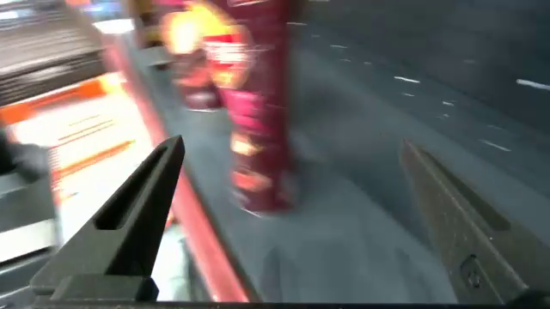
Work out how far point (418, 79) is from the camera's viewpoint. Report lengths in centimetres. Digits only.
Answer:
38.1
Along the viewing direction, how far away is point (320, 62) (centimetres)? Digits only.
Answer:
50.7
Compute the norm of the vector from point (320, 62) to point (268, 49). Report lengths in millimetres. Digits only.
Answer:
354
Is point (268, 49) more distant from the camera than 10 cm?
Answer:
yes
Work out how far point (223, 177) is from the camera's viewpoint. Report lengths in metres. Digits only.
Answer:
0.314
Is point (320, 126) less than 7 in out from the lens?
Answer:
no
